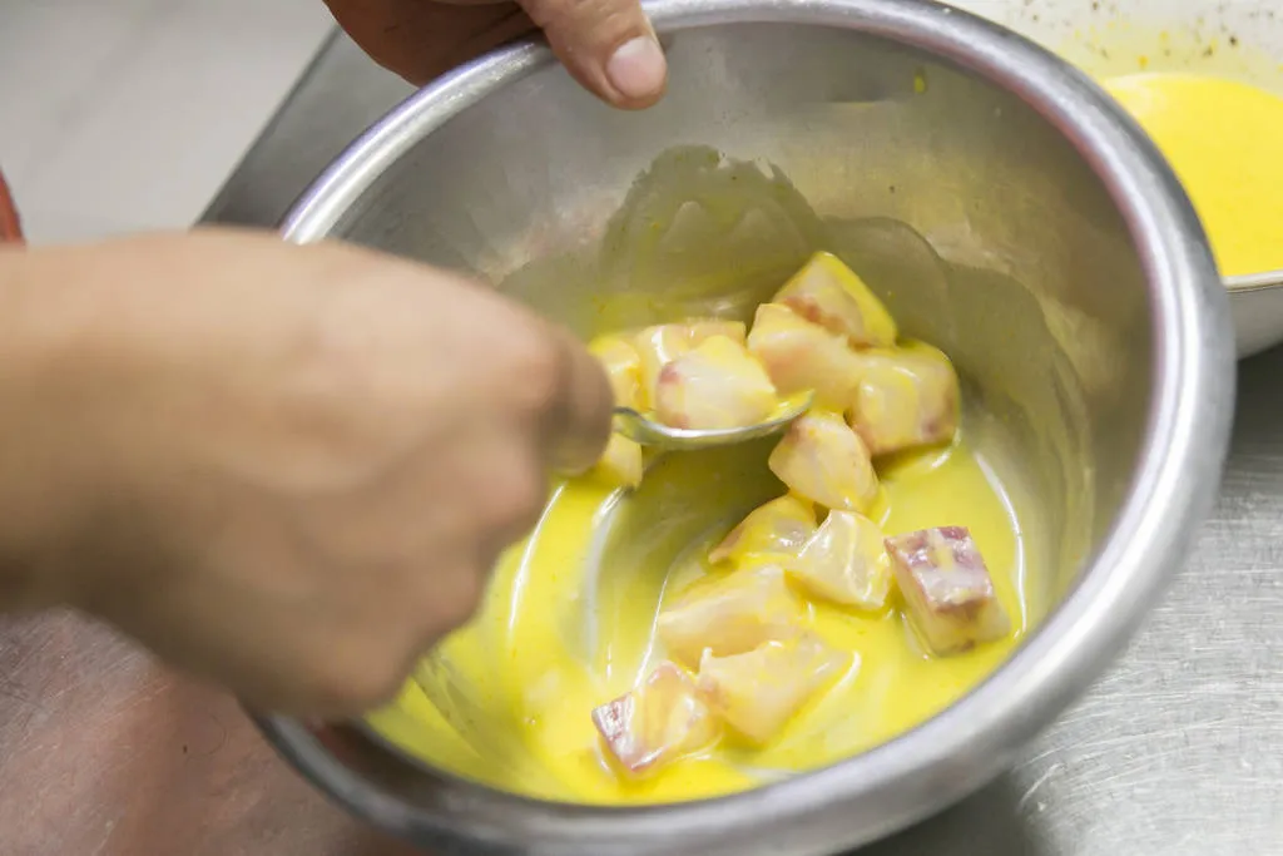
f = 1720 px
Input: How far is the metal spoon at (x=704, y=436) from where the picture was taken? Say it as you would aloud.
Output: forty-nine centimetres
